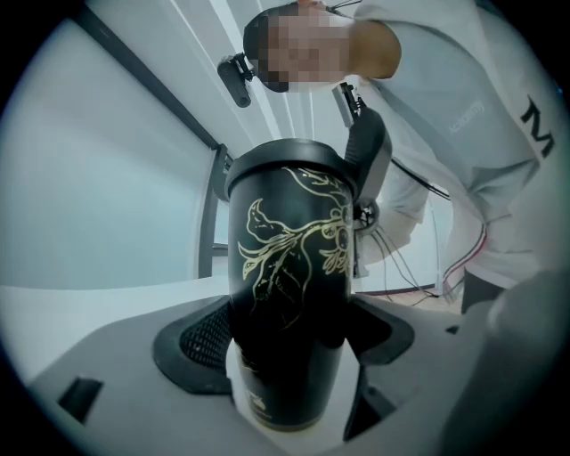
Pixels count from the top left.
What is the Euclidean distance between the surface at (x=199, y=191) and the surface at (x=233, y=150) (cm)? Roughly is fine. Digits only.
56
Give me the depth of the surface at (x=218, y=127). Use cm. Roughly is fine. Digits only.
86
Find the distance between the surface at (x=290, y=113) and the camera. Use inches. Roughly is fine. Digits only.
39
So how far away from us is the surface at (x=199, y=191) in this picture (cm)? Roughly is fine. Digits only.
92
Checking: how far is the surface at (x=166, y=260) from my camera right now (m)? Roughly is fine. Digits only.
0.64
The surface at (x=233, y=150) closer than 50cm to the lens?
no
